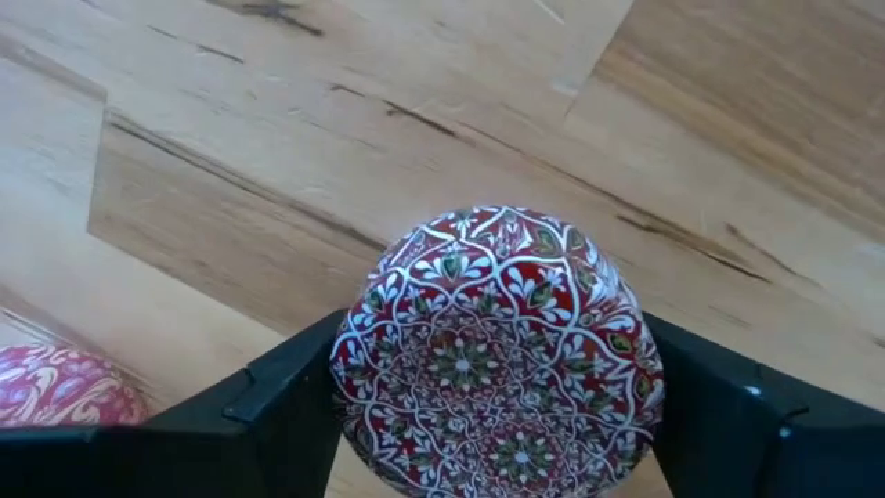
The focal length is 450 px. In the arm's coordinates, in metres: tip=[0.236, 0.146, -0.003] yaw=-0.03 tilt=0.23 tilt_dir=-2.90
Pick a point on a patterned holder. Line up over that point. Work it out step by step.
Patterned holder: at (499, 352)
Going straight down, the gripper lands at: (494, 327)
Gap right in the image ≈ 0.004 m
Gap up in the image ≈ 0.014 m, after correcting for the viewing angle (in raw pixels, the point is below the landing spot)
Image right, in the arm's axes = (cos(yaw), sin(yaw)) = (cos(-0.03), sin(-0.03)) = (1.000, -0.030)
Image up, in the arm's axes = (-sin(yaw), cos(yaw)) = (0.030, 1.000)
Move = gap right × image right + gap up × image up = 0.004 × (1.000, -0.030) + 0.014 × (0.030, 1.000) = (0.004, 0.014) m
New position = tip + move = (0.236, 0.146) + (0.004, 0.014) = (0.240, 0.160) m
Length of the move = √(0.004² + 0.014²) = 0.015 m
Lined up to begin with (within 0.02 m)? 0.015 < 0.02, so yes
